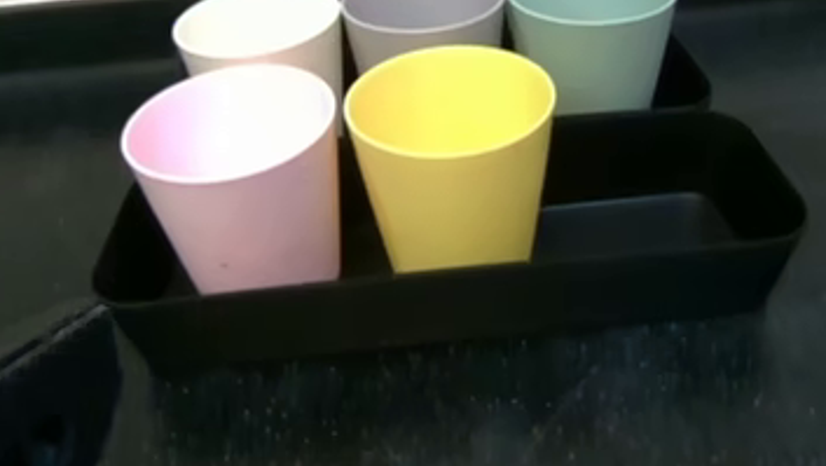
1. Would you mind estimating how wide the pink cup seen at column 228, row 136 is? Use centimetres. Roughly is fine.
6 cm.
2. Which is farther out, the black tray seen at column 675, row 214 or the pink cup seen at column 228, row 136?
The black tray.
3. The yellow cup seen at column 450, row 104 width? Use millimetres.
62 mm.
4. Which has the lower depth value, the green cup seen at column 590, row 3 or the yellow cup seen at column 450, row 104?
The yellow cup.
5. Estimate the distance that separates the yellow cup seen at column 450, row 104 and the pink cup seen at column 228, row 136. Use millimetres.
86 mm.
